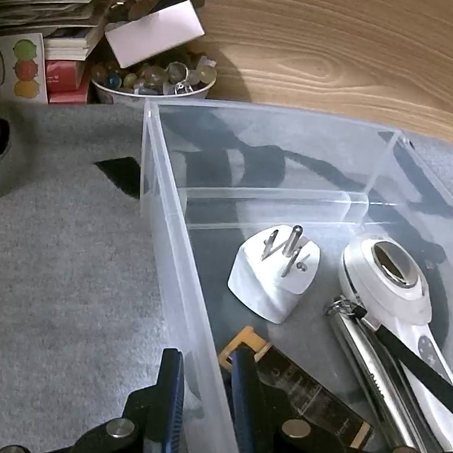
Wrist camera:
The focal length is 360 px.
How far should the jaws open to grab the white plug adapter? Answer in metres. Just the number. 0.036
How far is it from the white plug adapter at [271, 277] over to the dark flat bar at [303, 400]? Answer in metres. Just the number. 0.055
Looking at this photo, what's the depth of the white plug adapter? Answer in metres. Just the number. 0.157
